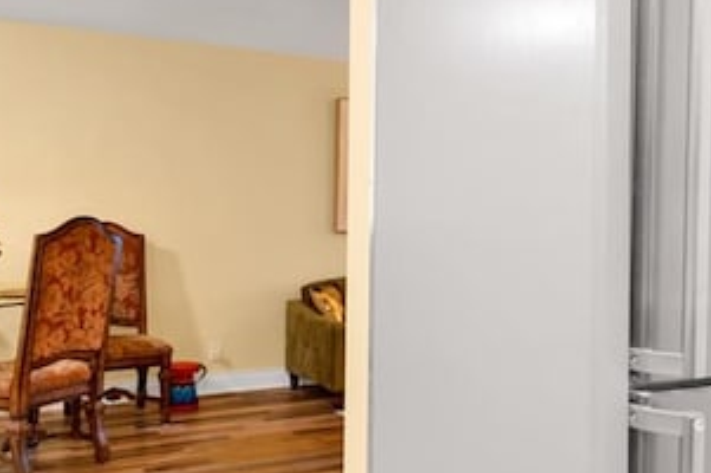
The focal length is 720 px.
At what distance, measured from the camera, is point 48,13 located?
15.0ft

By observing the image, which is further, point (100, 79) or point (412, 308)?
point (100, 79)

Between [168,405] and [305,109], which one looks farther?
[305,109]

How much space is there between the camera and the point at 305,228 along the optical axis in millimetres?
5576

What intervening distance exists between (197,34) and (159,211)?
3.95 feet

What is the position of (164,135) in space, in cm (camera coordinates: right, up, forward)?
(-133, 67, 512)

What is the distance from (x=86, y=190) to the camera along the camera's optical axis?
4865 millimetres

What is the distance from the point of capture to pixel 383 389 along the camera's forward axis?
4.15ft

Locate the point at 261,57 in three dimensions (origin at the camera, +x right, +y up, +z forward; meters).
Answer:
(-0.69, 1.26, 5.43)

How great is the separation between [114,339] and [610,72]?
13.2 feet

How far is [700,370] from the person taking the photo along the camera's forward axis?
82 cm

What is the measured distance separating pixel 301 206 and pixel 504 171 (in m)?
4.62

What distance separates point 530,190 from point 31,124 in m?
4.48

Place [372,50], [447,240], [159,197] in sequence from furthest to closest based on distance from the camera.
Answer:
[159,197] → [372,50] → [447,240]

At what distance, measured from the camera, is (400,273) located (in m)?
1.22

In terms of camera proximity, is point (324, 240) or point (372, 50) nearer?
point (372, 50)

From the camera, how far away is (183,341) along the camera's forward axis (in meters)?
5.11

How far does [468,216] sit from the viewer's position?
1.06 metres

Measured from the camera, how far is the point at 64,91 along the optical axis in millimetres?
4836

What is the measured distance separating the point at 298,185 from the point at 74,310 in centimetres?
251

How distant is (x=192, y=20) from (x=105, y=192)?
126 centimetres

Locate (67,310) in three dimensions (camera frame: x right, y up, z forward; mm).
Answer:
(-1337, -353, 3299)

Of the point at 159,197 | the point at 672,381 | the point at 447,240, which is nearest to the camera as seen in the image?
the point at 672,381
